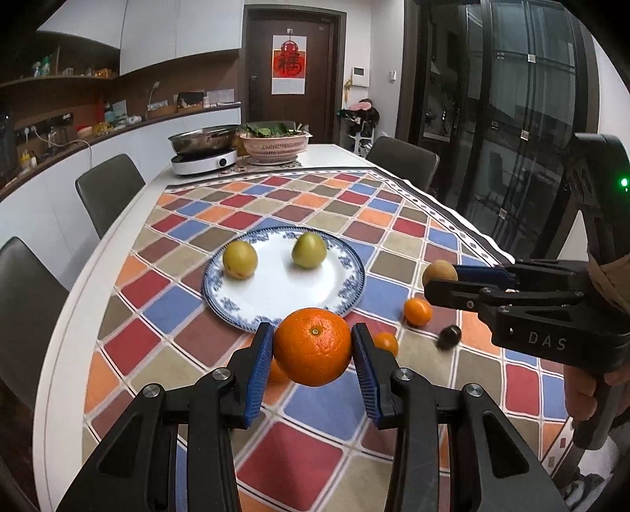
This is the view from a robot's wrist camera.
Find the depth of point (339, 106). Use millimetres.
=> ~1977 mm
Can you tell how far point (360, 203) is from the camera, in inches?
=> ~21.5 in
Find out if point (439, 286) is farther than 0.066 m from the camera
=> Yes
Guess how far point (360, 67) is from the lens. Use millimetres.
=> ~1732 mm
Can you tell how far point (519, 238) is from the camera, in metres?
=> ~1.000 m
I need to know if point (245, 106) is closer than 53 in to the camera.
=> No
